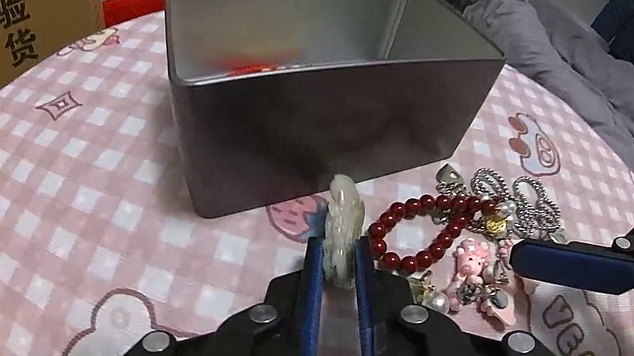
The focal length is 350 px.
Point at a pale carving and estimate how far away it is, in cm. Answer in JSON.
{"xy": [343, 233], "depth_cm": 12.4}
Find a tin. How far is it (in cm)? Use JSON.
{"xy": [325, 118], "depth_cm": 12.0}
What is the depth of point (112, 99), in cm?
16.5
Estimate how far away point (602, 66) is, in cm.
86.3
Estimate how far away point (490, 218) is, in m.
0.158
